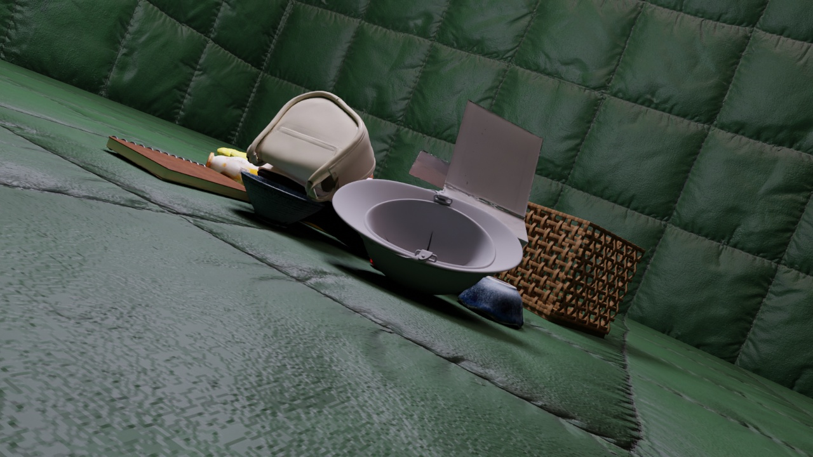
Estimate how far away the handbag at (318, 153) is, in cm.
96.6
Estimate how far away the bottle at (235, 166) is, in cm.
116.1
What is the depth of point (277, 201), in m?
0.87
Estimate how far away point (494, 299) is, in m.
0.88
